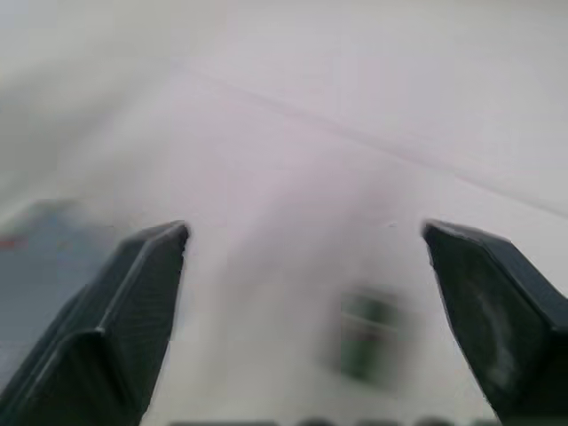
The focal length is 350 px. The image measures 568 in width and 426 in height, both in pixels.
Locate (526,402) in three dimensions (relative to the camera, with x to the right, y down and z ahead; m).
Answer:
(0.043, 0.034, 0.062)

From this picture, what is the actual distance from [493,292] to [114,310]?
0.229 ft

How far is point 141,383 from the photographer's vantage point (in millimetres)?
67

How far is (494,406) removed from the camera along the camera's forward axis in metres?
0.070

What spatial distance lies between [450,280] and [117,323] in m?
0.074

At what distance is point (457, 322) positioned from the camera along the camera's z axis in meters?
0.084

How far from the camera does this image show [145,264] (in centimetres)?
7.0

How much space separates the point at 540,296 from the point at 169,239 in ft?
0.251

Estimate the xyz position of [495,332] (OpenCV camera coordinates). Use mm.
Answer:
(41, 24, 68)

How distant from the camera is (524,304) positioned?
0.060 metres

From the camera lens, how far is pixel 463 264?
3.13 inches

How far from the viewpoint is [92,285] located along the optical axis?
64 millimetres

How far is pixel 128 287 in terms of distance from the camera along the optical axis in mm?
63

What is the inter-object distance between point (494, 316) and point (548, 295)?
0.011 meters

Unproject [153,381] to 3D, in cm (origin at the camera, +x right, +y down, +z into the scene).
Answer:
(-2.8, 3.5, 7.3)

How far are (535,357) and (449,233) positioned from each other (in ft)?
0.111

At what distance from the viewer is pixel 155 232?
0.274 feet
